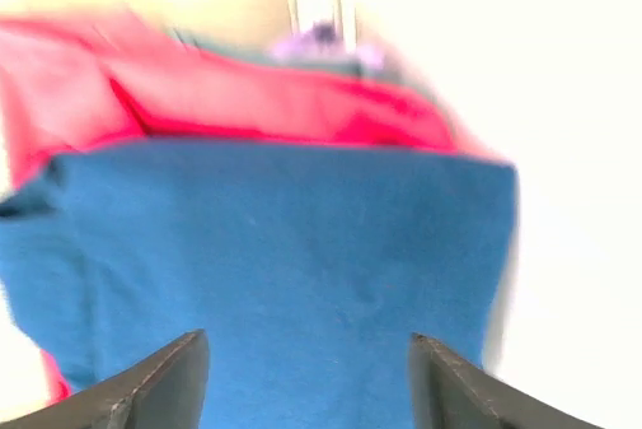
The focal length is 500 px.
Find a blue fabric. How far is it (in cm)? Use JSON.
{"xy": [310, 256], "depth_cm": 22.7}
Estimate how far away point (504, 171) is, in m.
0.215
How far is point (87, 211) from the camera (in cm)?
20.5
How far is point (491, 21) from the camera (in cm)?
19.9
